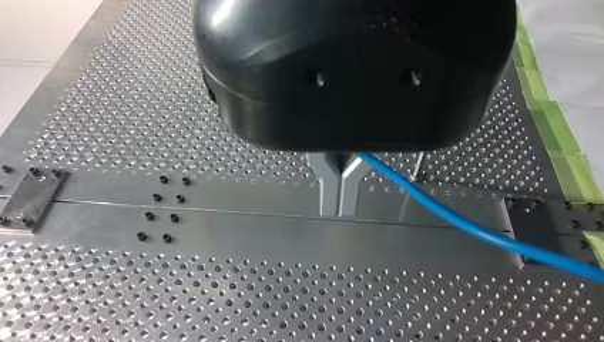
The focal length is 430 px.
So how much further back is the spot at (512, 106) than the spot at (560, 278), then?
approx. 20.0 cm
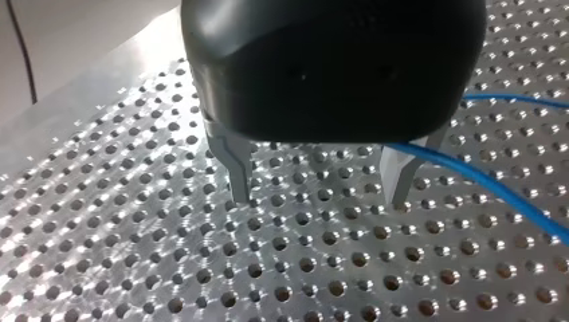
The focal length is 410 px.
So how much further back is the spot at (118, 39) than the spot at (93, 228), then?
approx. 11.2 cm
